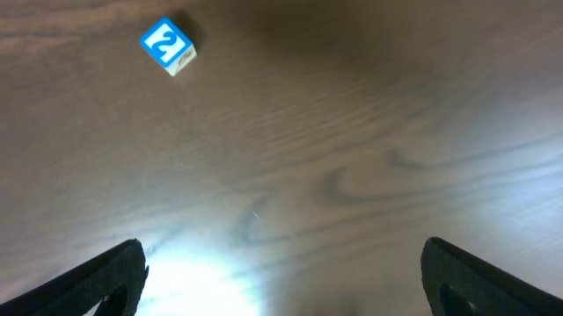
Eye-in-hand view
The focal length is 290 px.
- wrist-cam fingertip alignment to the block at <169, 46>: left 86 mm, then up 57 mm
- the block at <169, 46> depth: 220 mm
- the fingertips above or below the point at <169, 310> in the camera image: above
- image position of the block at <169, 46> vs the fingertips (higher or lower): higher
